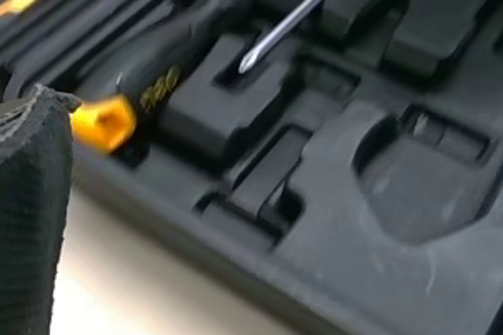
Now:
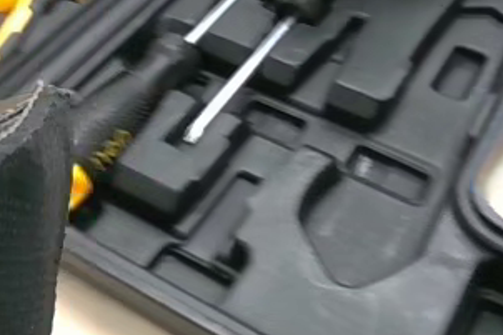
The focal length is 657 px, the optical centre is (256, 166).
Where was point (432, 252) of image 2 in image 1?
[494, 214]
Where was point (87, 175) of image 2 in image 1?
[133, 114]
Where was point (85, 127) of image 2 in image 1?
[131, 68]
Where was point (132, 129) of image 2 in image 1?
[181, 69]
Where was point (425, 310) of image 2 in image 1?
[487, 272]
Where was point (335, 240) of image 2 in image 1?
[391, 197]
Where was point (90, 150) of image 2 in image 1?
[137, 89]
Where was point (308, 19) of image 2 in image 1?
out of view
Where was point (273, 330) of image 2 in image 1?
[326, 282]
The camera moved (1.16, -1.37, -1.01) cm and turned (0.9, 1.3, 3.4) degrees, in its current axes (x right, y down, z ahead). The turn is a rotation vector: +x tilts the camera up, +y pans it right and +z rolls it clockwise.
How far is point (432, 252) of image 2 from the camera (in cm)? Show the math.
Match in image 1: (494, 214)
Lens distortion: small
Corrected for the turn = (494, 214) rotated by (-0.9, -1.3, -3.4) degrees = (480, 210)
Parallax in x = 480 − 432 = 48 px
Pixels from centre = 480 − 256 = 224 px
Depth = (focal length × move right − pixels from centre × move ahead) / parallax = (657 × 1.16 − 224 × (-1.01)) / 48 = (762.12 − (-226.24)) / 48 = 988.36 / 48 = 20.6 cm
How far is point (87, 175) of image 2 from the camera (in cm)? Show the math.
Match in image 1: (133, 114)
Lens distortion: small
Corrected for the turn = (133, 114) rotated by (-0.9, -1.3, -3.4) degrees = (115, 132)
Parallax in y = 132 − 175 = -43 px
Pixels from centre = 132 − 166 = -34 px
Depth = (focal length × move down − pixels from centre × move ahead) / parallax = (657 × (-1.37) − (-34) × (-1.01)) / (-43) = (-900.09 − 34.34) / (-43) = -934.43 / (-43) = 21.7 cm
